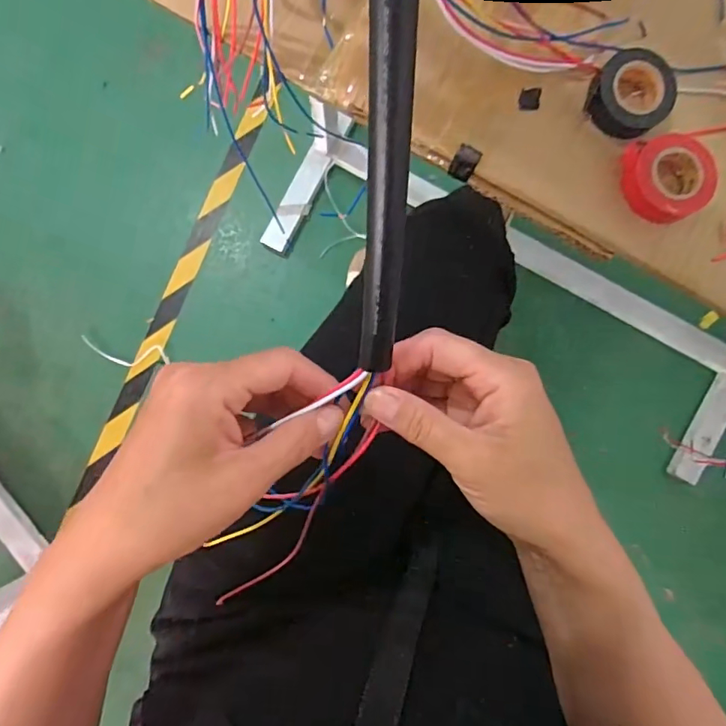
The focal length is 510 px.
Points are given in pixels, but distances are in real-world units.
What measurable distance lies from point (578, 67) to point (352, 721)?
46.1 centimetres

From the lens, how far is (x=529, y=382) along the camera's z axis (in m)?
0.23

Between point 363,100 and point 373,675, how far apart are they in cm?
38.5

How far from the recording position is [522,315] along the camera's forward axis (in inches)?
38.86

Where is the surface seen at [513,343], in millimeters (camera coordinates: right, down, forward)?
(298, -38, 1007)

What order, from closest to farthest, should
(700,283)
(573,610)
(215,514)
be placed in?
(215,514), (573,610), (700,283)

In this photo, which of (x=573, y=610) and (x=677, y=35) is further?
(x=677, y=35)

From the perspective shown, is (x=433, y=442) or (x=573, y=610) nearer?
(x=433, y=442)

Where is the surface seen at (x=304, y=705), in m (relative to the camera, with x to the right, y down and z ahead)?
(-0.036, 0.211, 0.314)

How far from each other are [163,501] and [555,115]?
1.176ft

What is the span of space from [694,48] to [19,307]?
3.554 feet

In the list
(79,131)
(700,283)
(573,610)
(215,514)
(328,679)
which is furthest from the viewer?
(79,131)

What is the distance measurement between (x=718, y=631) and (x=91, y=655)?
1.19 meters

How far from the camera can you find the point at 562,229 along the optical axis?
1.224 feet

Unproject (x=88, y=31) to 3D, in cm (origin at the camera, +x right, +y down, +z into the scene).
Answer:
(-50.8, -61.3, 94.2)

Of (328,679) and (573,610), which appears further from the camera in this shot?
(328,679)

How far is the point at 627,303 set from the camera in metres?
0.98

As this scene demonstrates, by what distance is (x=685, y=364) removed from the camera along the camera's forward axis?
0.97 meters

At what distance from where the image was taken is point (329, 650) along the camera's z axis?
1.082 ft

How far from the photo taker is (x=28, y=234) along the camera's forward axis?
967 millimetres

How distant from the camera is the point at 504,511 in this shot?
0.23m

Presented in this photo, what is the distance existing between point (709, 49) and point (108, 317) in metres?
0.97

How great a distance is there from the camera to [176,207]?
0.99 meters
